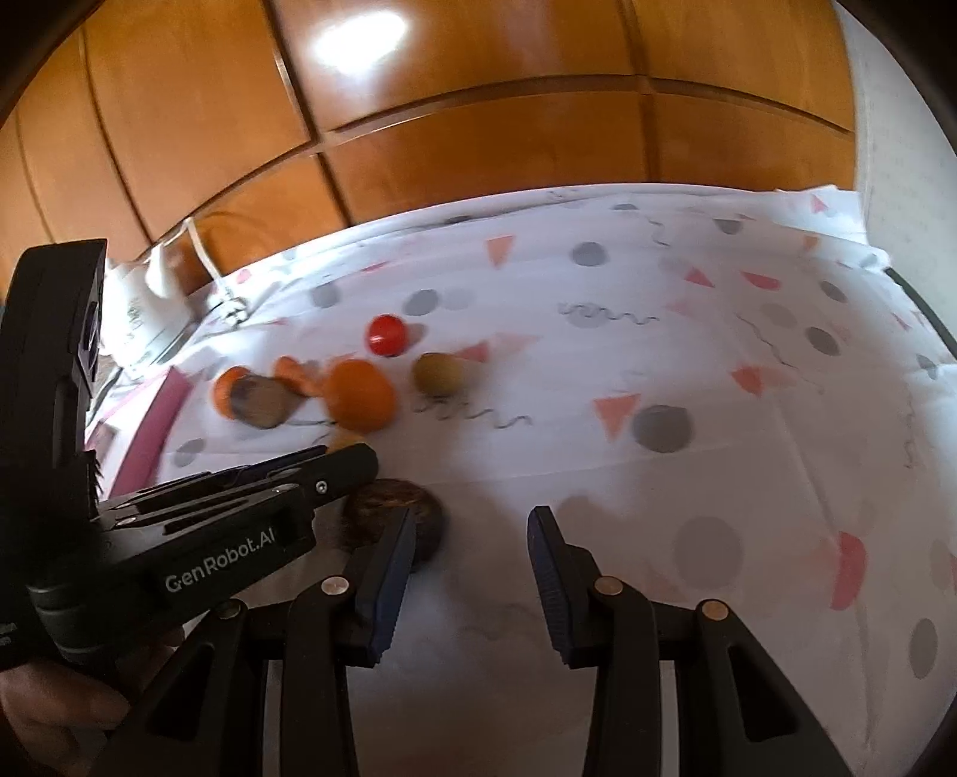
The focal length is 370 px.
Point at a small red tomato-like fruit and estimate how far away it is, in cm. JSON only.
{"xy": [387, 335], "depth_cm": 23.1}
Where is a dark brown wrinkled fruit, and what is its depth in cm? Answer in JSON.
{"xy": [366, 511], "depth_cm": 13.5}
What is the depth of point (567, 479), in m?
0.150
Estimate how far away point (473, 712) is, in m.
0.094
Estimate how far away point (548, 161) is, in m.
0.337
